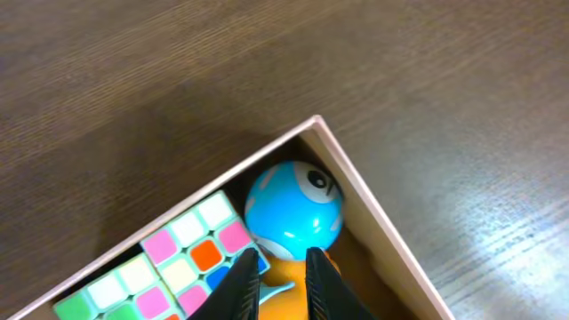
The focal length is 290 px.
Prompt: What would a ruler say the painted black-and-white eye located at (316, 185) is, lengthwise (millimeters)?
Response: Looks like 28 mm.

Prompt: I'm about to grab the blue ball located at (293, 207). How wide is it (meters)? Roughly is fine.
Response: Roughly 0.06 m.

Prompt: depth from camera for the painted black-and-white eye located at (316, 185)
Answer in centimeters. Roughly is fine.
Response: 16 cm.

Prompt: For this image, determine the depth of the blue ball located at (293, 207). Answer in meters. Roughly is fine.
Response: The depth is 0.16 m.

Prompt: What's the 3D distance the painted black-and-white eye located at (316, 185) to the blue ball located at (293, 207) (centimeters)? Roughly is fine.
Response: approx 2 cm

